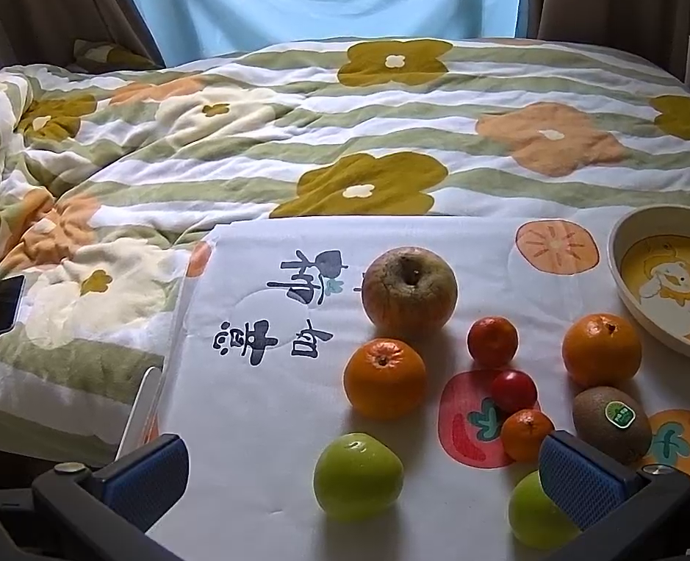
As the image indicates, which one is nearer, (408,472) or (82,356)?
(408,472)

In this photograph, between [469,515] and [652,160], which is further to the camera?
[652,160]

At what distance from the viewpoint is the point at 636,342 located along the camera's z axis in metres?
0.36

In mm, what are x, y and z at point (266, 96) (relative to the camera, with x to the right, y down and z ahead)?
(-181, -421, 1199)

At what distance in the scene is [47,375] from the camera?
0.68 metres

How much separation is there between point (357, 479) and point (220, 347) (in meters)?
0.19

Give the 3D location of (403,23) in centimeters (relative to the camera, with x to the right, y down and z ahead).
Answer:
(17.9, -81.5, 159.8)

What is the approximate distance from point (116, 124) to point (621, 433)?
3.868 feet

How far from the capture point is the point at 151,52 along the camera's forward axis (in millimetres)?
1634

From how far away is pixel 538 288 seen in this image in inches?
18.24

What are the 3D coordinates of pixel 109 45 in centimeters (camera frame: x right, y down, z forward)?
(-77.7, -78.1, 156.9)

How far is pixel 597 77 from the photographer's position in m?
1.16

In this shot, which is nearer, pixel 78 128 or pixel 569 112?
pixel 569 112

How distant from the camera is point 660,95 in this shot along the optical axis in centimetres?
110.8

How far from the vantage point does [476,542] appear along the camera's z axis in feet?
1.01

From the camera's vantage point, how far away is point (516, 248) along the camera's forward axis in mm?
502

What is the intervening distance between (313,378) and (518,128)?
791 mm

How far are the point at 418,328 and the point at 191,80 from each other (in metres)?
1.09

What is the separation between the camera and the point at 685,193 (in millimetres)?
828

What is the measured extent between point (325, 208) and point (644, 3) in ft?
4.08

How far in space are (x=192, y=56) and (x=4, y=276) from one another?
1.12 meters

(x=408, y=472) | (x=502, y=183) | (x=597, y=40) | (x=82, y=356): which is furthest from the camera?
(x=597, y=40)

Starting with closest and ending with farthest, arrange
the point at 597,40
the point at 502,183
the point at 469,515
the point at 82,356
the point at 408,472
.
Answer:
the point at 469,515, the point at 408,472, the point at 82,356, the point at 502,183, the point at 597,40
